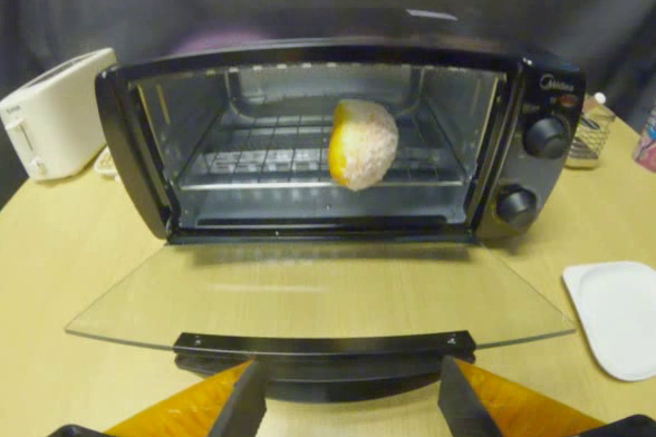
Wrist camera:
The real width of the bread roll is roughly 5 centimeters.
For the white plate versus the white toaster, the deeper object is the white toaster.
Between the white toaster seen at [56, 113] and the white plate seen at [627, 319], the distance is 71 centimeters.
